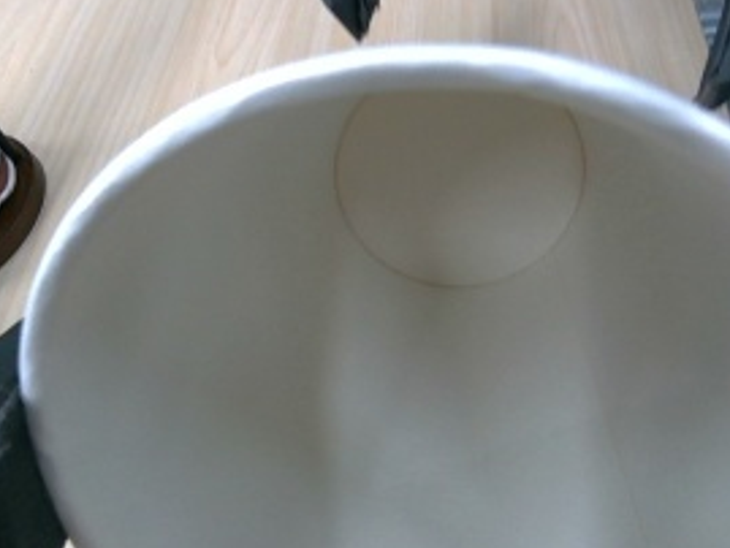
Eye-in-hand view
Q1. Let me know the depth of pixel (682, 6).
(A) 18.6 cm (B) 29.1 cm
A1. B

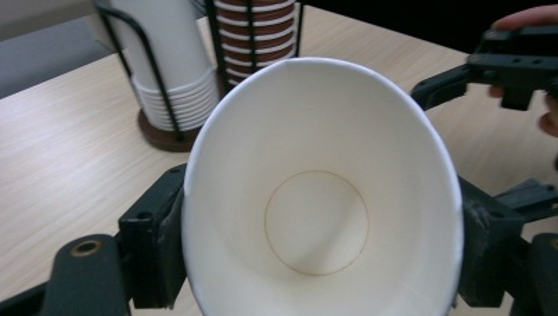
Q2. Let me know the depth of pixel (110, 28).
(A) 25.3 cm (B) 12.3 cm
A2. A

